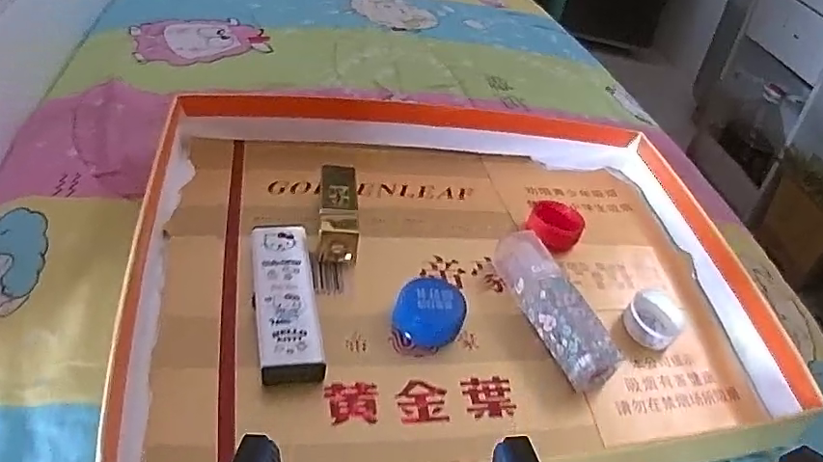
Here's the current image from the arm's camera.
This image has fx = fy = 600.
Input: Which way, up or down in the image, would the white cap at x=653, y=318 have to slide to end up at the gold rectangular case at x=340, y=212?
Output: up
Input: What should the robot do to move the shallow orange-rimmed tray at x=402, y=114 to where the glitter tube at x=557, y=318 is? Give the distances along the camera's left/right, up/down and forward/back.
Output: right 64 mm, down 116 mm and back 89 mm
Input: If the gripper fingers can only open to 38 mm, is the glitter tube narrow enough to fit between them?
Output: yes
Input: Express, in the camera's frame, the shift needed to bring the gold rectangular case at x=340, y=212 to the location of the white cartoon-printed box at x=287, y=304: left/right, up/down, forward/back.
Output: left 18 mm, down 41 mm and back 34 mm
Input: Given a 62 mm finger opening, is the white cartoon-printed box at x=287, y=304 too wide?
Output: no
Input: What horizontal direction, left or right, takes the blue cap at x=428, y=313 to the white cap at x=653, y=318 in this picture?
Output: right
